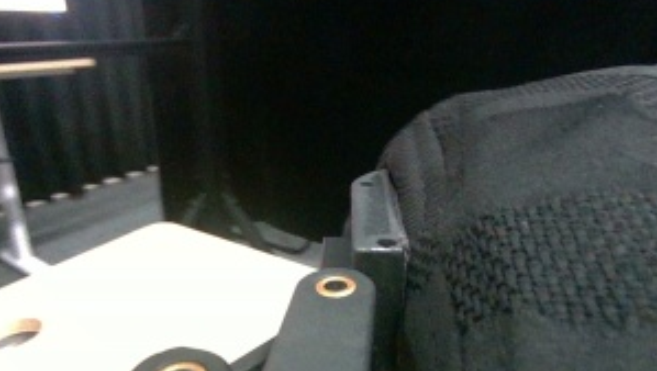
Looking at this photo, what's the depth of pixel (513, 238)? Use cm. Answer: 7.1
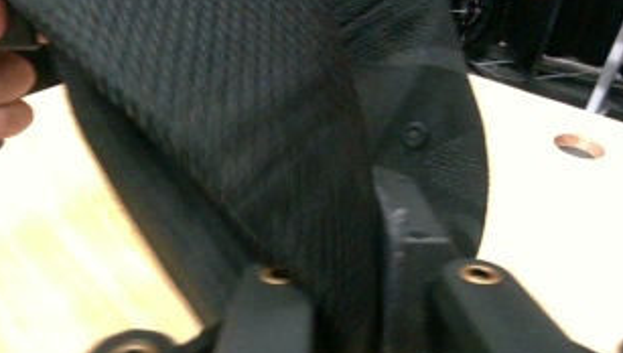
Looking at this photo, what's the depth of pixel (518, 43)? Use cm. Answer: 187.7
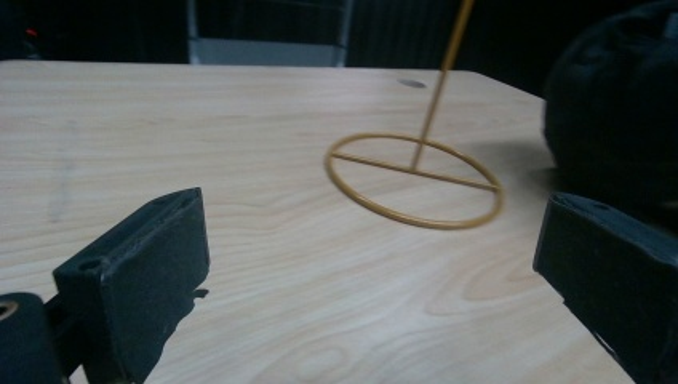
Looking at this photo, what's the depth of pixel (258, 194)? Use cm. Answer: 25.7
